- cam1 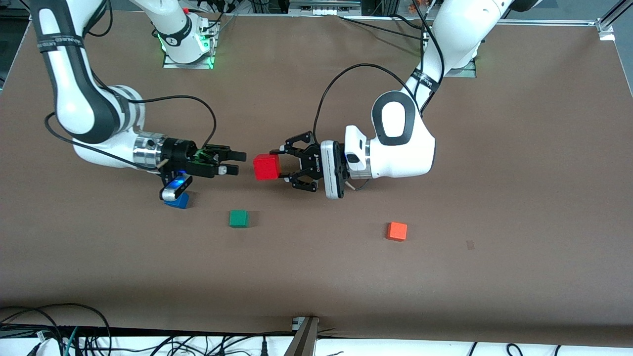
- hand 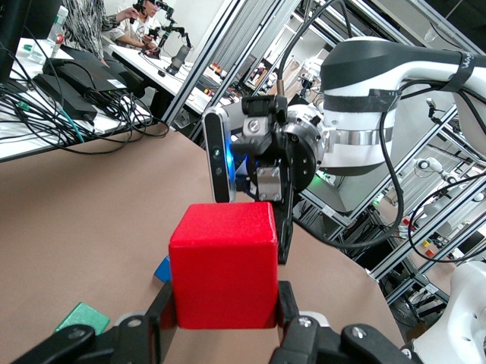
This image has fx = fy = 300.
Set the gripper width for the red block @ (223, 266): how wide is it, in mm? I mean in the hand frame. 49 mm
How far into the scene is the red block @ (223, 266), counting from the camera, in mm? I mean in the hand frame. 133 mm
